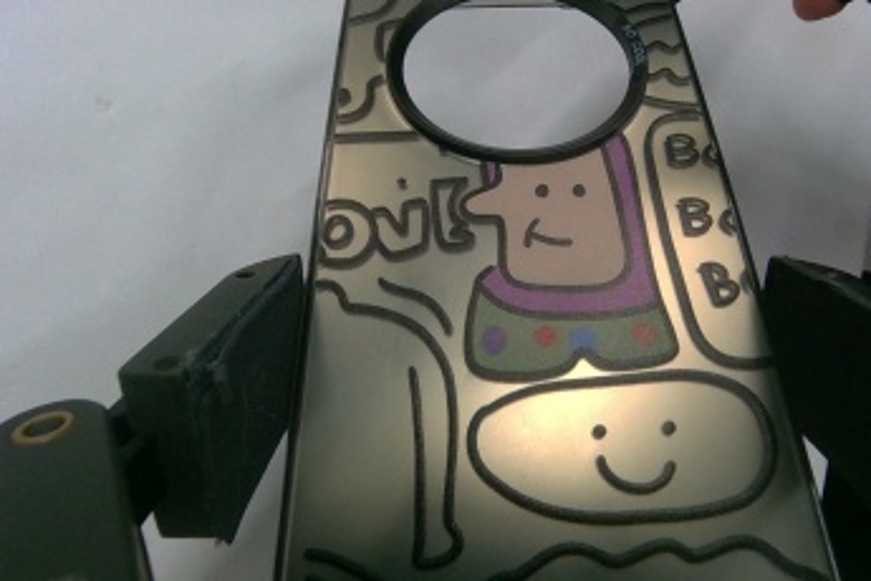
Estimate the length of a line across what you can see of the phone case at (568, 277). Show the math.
Physical span ≈ 7.2 cm
Edge pixels: (311, 277), (753, 277)
Span in pixels = 753 − 311 = 442 px
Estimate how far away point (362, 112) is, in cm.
10.5
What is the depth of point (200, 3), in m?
0.179
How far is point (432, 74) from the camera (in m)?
0.202
